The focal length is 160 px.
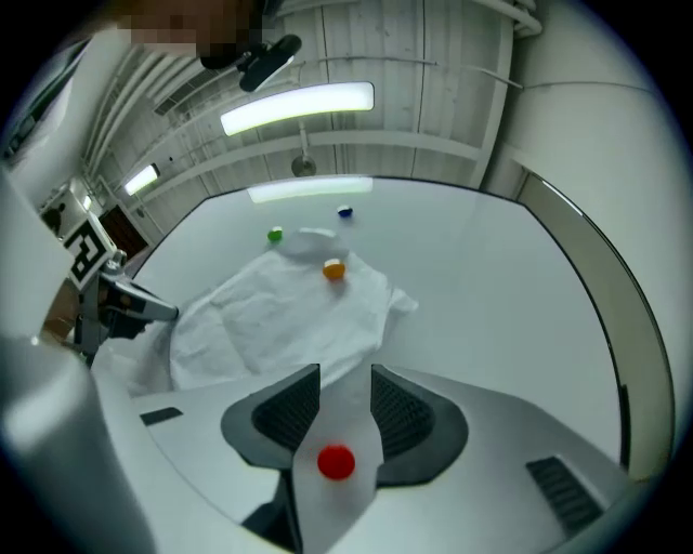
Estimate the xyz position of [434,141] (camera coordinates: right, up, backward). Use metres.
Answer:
(0.704, 1.092, -0.975)

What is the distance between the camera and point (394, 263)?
21.7 cm

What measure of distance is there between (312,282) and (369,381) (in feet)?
0.43

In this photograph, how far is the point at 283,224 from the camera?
30.1 centimetres

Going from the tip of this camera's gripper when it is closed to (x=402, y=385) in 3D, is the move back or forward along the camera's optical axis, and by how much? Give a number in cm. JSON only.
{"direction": "back", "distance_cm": 3.6}

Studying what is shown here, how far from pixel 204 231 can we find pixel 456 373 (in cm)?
56.5

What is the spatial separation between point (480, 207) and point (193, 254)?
67.6 centimetres

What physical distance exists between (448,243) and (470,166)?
5.233ft

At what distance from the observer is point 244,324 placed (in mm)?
173

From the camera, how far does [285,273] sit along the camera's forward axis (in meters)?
0.22

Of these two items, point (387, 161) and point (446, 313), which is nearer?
point (446, 313)

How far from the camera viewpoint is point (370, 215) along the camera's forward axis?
0.968 ft

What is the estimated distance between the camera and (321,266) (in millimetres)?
222

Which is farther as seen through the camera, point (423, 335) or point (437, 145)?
point (437, 145)

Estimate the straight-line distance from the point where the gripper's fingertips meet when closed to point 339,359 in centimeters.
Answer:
4.0

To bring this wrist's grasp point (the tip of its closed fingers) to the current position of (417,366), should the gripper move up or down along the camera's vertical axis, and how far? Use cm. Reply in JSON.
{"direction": "down", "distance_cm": 2.9}

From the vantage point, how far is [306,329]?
6.55 inches

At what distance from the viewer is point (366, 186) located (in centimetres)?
38.8

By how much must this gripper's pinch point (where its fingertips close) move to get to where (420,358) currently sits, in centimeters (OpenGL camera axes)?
(7.9, -2.4, -3.4)

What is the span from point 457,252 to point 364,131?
52.93 inches

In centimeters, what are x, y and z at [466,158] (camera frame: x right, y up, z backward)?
(106.5, 106.8, -106.0)

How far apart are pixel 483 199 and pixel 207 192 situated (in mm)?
2676

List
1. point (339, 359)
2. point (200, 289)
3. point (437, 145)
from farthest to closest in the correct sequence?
point (437, 145)
point (200, 289)
point (339, 359)

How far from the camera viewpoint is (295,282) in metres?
0.21

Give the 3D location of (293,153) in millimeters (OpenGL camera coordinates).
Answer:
(-485, 1181, -1277)

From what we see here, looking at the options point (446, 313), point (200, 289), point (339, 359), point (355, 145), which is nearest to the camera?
point (339, 359)

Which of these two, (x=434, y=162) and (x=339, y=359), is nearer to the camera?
(x=339, y=359)
